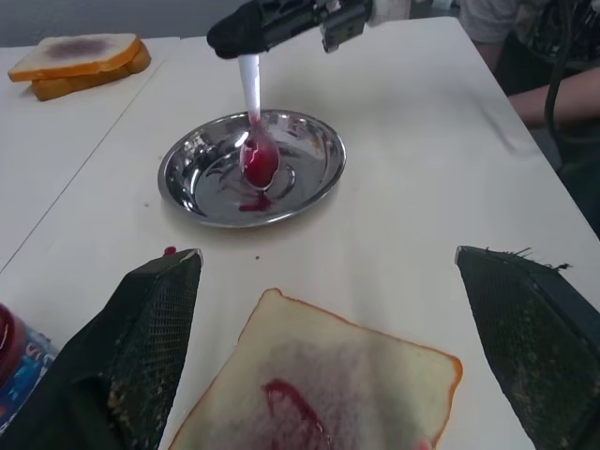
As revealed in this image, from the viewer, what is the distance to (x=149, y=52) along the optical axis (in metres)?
0.532

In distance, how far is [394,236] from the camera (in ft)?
0.806

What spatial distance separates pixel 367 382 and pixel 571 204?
198mm

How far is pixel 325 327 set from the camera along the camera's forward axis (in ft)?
0.629

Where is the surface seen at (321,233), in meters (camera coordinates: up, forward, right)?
(-0.004, 0.253, 0.014)

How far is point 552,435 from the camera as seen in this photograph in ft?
0.214

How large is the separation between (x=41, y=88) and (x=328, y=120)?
13.82 inches

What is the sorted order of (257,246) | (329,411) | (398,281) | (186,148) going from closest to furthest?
(329,411), (398,281), (257,246), (186,148)

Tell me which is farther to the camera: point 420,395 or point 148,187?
point 148,187

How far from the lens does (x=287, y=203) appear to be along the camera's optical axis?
10.81 inches

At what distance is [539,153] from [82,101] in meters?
0.480

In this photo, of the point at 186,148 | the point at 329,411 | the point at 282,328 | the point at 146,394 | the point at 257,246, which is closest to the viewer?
the point at 146,394

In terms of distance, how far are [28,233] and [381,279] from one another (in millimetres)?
262

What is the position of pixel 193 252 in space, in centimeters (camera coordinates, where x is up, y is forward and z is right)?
(-0.7, 9.6, -2.7)

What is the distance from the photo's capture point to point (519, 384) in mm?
74

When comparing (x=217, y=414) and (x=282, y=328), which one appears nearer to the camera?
(x=217, y=414)

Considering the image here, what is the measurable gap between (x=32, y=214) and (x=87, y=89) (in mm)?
234

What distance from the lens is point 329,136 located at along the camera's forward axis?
0.292 m

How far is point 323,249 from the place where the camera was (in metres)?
0.243

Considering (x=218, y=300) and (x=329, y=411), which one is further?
(x=218, y=300)

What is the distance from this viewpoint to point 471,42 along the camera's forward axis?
18.21 inches

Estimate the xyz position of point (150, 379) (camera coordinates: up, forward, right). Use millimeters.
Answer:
(-28, 67, -27)

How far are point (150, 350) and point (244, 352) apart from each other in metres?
0.126
